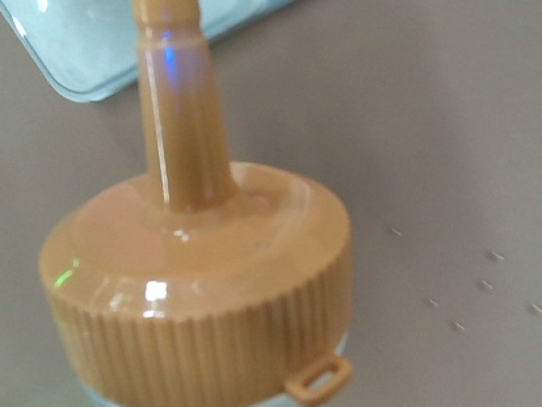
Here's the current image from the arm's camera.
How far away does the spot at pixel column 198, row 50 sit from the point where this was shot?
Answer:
Approximately 8.0cm
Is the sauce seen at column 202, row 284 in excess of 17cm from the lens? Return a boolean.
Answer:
False
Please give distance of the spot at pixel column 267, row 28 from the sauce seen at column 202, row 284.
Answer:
Approximately 26.0cm
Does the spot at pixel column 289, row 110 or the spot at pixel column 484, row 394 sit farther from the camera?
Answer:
The spot at pixel column 484, row 394
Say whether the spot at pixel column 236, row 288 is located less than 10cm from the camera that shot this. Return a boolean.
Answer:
True
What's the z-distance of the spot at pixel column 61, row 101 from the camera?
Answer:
Approximately 36.2cm
